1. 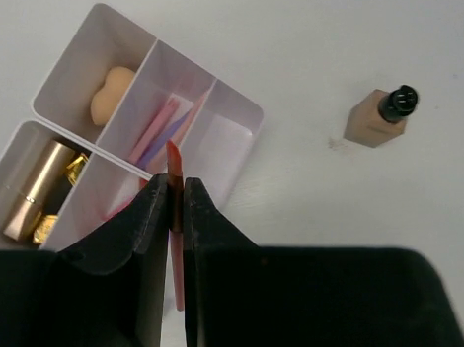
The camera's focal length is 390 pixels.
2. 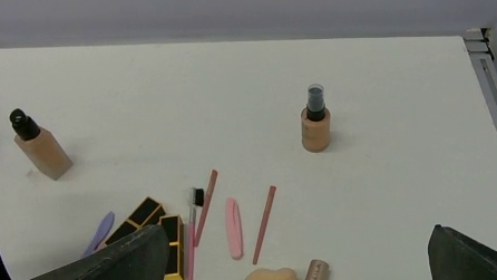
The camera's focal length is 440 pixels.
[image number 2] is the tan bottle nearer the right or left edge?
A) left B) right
A)
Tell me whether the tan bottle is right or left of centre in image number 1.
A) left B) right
B)
